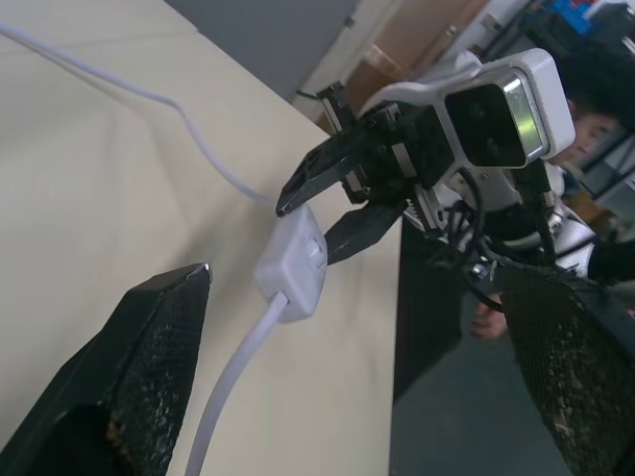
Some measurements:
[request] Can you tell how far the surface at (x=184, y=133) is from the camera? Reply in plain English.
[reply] That's 37.4 cm.
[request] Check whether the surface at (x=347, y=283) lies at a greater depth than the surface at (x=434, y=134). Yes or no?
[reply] Yes
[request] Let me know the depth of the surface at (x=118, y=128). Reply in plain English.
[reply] That's 32.7 cm.
